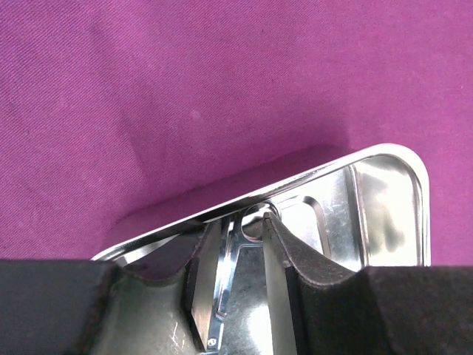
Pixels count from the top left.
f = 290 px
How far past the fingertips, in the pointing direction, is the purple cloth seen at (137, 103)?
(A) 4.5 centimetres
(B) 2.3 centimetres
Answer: B
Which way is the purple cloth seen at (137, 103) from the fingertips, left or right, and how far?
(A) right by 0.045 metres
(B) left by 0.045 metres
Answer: B
